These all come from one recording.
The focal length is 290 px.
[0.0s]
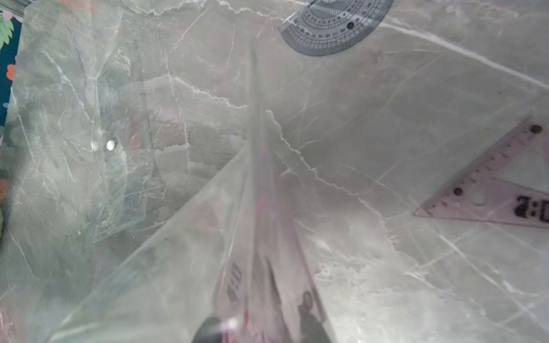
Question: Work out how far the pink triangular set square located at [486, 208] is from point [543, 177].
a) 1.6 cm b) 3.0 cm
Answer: b

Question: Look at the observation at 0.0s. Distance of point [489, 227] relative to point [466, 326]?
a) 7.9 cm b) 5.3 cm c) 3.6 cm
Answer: b

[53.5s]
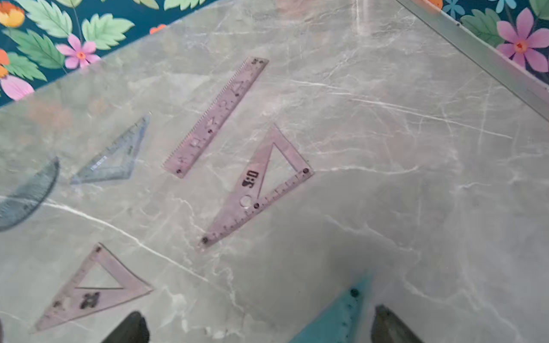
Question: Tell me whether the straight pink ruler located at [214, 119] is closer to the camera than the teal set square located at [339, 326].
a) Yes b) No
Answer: b

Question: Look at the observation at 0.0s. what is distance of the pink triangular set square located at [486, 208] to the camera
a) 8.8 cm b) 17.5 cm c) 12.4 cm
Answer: b

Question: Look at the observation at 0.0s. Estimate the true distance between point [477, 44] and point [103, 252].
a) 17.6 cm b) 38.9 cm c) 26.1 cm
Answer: b

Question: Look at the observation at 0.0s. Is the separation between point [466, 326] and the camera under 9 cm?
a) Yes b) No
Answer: b

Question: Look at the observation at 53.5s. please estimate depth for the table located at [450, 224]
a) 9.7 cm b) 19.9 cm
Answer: b

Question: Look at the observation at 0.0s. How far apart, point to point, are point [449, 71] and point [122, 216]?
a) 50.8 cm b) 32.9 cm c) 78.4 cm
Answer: b

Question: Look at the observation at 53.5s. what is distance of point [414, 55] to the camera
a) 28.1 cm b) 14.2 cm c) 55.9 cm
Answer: a

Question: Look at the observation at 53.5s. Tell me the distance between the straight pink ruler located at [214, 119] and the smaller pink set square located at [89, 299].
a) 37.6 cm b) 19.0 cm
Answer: b

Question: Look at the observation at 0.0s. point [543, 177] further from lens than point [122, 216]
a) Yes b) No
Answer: b

